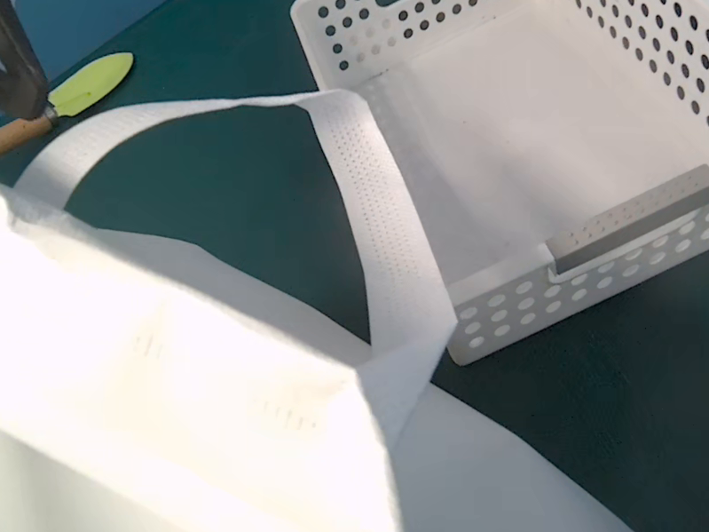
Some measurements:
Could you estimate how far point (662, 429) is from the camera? 29.4cm
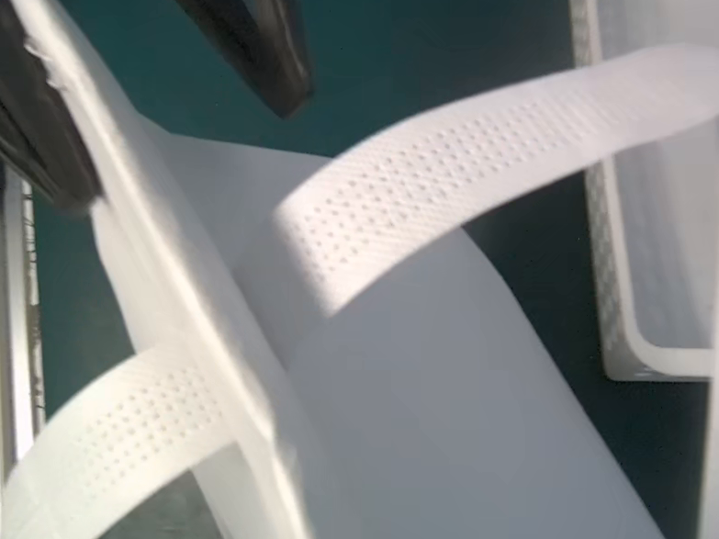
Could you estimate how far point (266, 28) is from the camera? 14.2cm
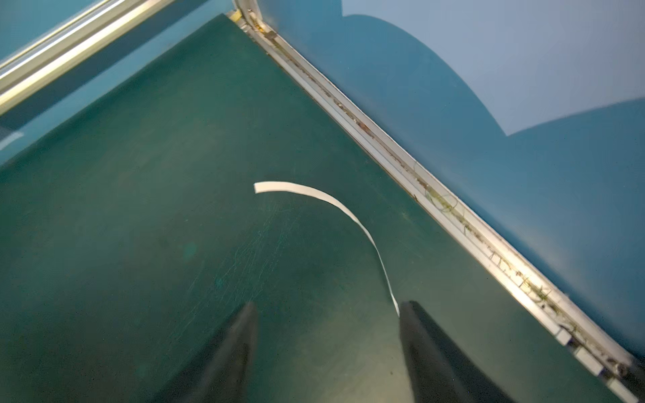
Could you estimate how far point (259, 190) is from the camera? 29.2cm
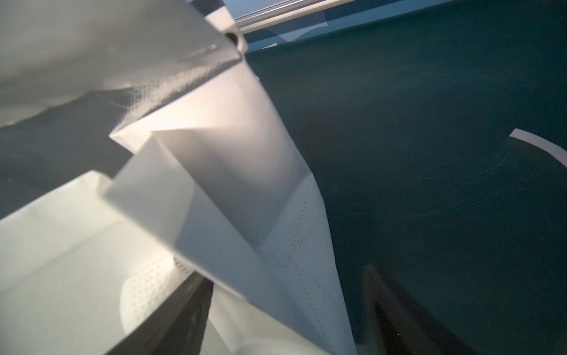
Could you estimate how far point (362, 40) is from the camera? 43.5cm
